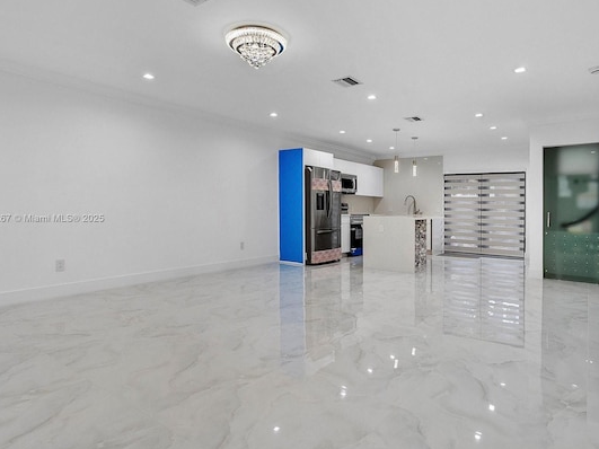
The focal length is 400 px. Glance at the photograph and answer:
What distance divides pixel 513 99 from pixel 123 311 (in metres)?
5.43

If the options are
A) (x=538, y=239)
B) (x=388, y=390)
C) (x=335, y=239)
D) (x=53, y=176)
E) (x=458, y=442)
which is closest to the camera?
(x=458, y=442)

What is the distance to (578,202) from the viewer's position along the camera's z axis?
18.7 ft

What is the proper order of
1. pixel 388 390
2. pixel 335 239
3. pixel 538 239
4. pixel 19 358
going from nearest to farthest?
1. pixel 388 390
2. pixel 19 358
3. pixel 538 239
4. pixel 335 239

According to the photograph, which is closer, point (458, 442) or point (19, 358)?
point (458, 442)

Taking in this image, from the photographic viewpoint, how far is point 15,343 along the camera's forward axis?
10.8 ft

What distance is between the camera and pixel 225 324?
3721 mm

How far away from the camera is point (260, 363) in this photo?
2.76 m

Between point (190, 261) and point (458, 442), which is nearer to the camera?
point (458, 442)

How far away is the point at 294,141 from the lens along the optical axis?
8.22 metres

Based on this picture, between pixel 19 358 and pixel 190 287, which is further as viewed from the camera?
pixel 190 287

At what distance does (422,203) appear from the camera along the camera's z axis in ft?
33.1

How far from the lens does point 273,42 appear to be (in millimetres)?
3398

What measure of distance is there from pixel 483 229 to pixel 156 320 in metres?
8.13

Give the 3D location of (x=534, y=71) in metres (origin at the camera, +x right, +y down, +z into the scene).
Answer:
(2.52, -1.64, 4.10)

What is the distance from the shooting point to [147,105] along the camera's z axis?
574cm

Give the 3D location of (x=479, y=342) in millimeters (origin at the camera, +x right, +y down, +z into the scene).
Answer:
(1440, 937, 3091)

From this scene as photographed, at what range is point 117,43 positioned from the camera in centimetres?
375

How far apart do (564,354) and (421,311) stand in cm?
140

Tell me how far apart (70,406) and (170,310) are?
6.54ft

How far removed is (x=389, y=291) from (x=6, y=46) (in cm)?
486

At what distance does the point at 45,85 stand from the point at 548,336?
19.2 feet

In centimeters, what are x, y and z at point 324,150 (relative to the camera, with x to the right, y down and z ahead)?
(57, -168, 890)
